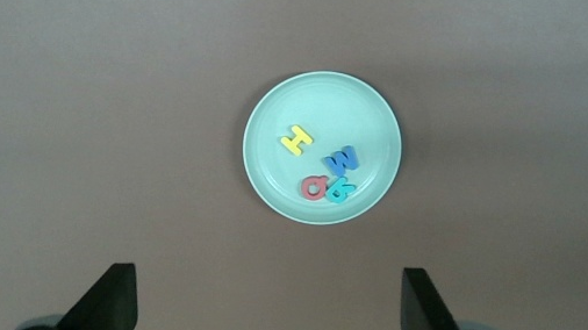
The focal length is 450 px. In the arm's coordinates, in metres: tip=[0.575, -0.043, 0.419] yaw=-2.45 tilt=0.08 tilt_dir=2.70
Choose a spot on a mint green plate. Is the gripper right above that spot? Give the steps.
Mint green plate: pixel (343, 114)
Going straight down, the gripper lands at: (280, 115)
Gap right in the image ≈ 0.082 m
Gap up in the image ≈ 0.001 m
Image right, in the arm's axes = (cos(yaw), sin(yaw)) = (cos(-2.45), sin(-2.45)) = (-0.770, -0.638)
Image up, in the arm's axes = (-sin(yaw), cos(yaw)) = (0.638, -0.770)
Move = gap right × image right + gap up × image up = 0.082 × (-0.770, -0.638) + 0.001 × (0.638, -0.770) = (-0.063, -0.053) m
Target = tip + move = (0.575, -0.043) + (-0.063, -0.053) = (0.512, -0.096) m
Distance to move = √((-0.063)² + (-0.053)²) = 0.082 m
Lined up (within 0.02 m)? 0.082 ≥ 0.02, so no
